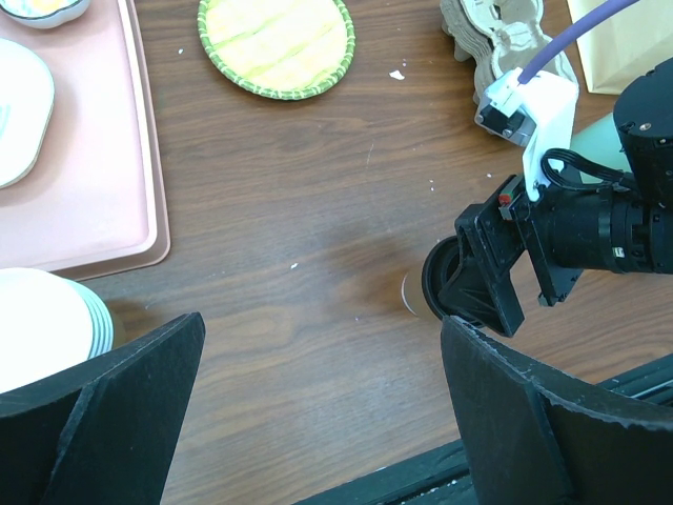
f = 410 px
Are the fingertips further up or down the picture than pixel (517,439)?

up

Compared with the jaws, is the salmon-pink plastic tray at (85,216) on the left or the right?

left

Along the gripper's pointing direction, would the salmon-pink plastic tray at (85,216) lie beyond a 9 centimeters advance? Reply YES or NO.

YES

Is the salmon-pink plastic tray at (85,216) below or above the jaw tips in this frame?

above

